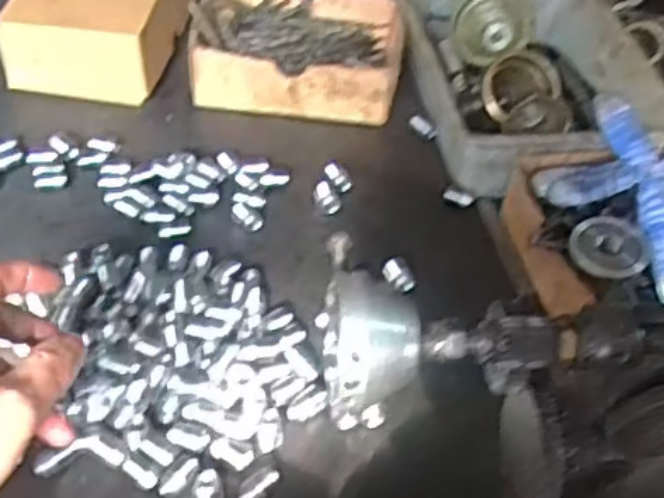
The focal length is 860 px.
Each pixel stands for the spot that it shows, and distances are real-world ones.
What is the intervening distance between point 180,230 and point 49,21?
0.227 meters

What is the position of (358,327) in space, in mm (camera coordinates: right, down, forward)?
(10, 29, 313)

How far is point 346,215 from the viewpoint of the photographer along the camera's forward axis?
24.98 inches

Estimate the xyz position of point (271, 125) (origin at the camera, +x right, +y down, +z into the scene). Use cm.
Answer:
(-5.0, -10.2, 71.4)

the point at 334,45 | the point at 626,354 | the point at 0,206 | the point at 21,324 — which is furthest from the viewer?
the point at 334,45

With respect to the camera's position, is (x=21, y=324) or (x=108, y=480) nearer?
(x=21, y=324)

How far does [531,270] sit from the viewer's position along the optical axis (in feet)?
1.976

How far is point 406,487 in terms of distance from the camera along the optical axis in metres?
0.471

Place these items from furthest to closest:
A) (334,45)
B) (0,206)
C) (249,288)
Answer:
(334,45) → (0,206) → (249,288)

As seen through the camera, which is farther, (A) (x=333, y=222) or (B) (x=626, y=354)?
(A) (x=333, y=222)

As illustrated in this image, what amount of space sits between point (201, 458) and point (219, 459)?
0.010 meters

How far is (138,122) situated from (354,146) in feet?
0.583

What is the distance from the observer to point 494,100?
675 mm

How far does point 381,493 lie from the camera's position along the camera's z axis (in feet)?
1.530

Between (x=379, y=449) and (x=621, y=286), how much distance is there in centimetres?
18.6

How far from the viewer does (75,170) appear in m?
0.632

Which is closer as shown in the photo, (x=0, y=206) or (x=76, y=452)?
(x=76, y=452)

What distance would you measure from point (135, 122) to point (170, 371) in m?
0.285

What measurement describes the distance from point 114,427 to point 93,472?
0.026m

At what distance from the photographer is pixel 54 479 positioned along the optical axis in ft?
1.470

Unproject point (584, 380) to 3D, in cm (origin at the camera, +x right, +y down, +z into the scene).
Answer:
(10.6, 5.5, 36.5)

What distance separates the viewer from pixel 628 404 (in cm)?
36.5

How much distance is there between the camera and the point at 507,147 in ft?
2.022
